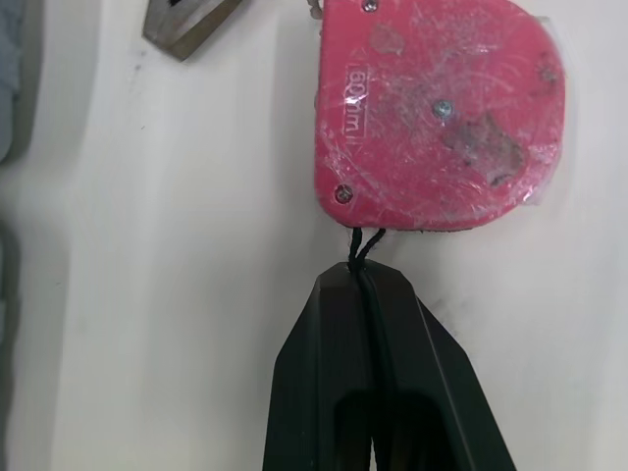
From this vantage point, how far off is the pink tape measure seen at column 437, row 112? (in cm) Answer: Looks like 8.4 centimeters.
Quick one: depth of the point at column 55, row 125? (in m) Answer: About 0.118 meters.
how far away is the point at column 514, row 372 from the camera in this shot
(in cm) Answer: I'd estimate 10.4 centimeters.
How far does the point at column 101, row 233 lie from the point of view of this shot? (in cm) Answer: 11.6 centimeters.
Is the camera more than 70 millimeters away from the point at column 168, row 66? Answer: yes
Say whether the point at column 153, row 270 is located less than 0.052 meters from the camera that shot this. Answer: no
